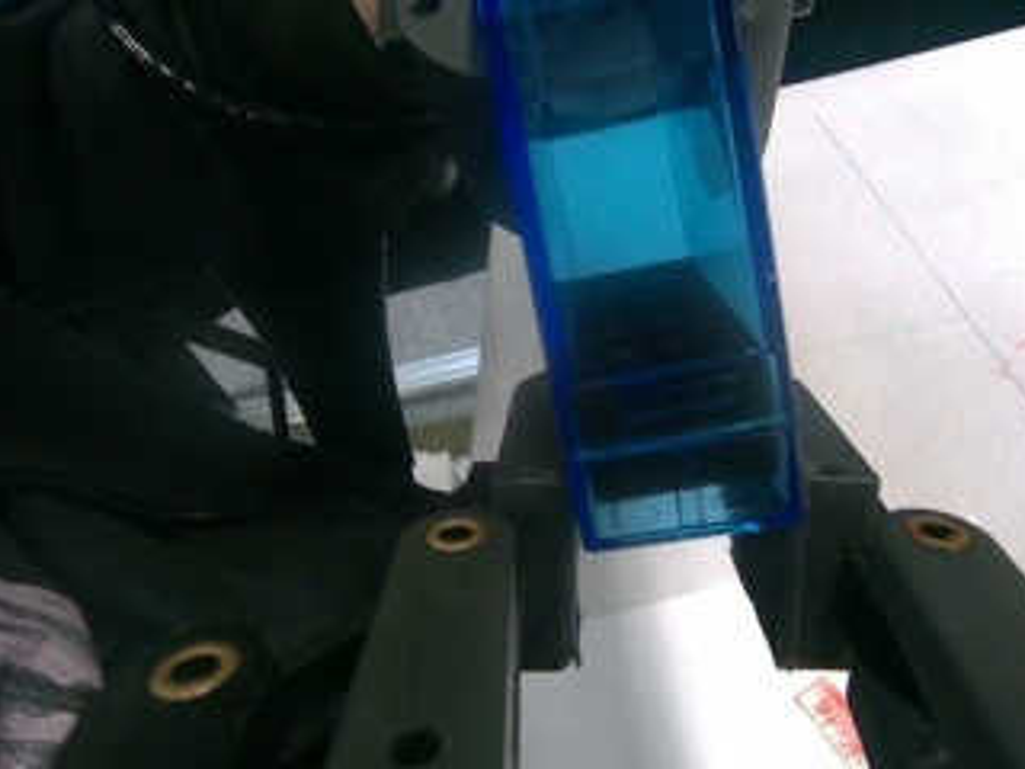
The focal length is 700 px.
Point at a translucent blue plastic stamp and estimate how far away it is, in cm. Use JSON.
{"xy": [619, 75], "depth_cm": 7.3}
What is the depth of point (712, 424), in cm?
7.8
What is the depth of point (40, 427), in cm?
28.4
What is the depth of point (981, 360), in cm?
24.8
